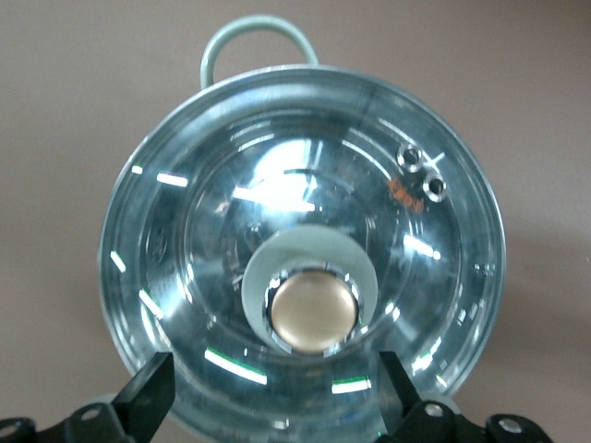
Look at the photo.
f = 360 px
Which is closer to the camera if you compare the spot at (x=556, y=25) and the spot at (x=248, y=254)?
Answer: spot at (x=248, y=254)
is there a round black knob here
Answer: no
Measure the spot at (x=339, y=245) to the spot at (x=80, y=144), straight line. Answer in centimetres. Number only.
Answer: 29.0
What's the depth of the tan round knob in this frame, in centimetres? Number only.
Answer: 14.9
